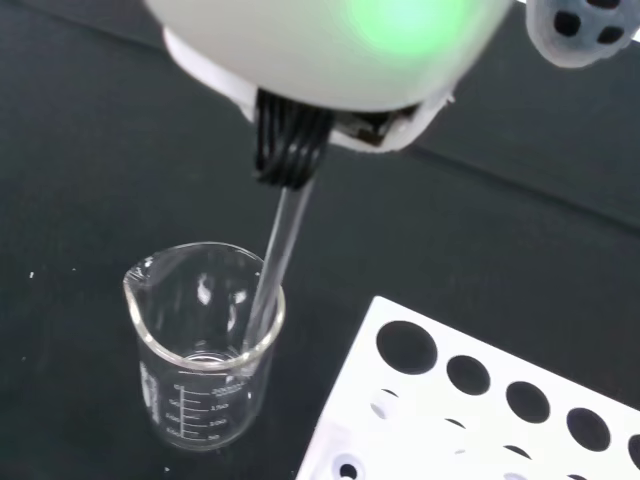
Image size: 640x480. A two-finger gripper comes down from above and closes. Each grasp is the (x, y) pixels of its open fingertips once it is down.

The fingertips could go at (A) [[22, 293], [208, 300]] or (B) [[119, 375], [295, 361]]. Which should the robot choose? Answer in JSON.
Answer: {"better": "B", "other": "finger_hits_object"}

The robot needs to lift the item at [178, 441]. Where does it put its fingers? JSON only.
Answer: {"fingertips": [[101, 321], [300, 320]]}

